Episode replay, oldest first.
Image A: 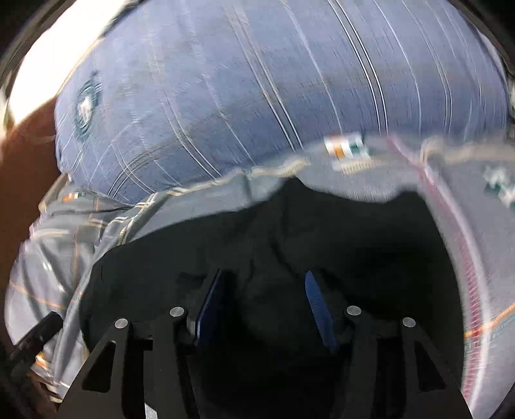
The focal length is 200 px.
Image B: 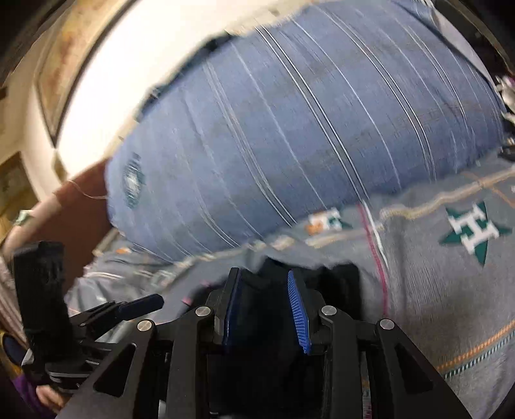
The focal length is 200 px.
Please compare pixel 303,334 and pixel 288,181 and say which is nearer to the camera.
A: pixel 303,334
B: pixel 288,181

A: pixel 303,334

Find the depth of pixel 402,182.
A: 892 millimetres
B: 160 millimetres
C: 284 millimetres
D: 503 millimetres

C: 284 millimetres

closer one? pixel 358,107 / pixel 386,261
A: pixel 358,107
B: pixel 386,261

B: pixel 386,261

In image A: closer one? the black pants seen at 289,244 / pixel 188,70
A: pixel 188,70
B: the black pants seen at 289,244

B: the black pants seen at 289,244

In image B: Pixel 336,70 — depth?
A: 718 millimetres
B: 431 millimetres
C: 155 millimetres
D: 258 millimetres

D: 258 millimetres

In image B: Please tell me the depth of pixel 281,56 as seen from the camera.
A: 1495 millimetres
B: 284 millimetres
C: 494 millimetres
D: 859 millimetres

B: 284 millimetres

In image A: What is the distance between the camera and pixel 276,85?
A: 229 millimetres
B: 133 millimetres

A: 229 millimetres

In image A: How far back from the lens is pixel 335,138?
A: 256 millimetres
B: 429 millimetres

A: 256 millimetres

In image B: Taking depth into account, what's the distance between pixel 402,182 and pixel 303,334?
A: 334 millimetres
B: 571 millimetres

A: 334 millimetres

